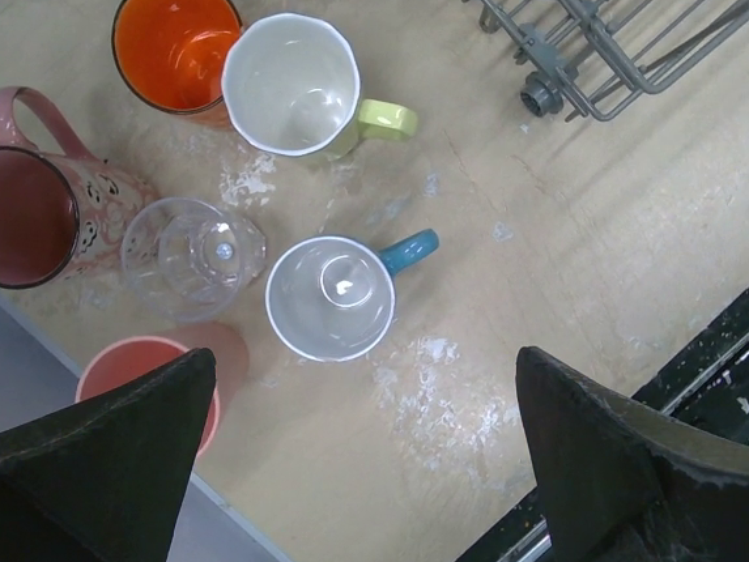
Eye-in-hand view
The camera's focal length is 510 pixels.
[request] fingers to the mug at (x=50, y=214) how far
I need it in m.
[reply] Close to 0.345 metres.
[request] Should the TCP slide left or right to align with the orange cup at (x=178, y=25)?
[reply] From what I can see, left.
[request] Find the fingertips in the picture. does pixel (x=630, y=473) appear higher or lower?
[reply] Pixel (x=630, y=473) is lower in the picture.
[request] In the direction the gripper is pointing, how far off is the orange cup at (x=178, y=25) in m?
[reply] The orange cup at (x=178, y=25): 0.292 metres.
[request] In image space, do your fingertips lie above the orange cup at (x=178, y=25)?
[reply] No.
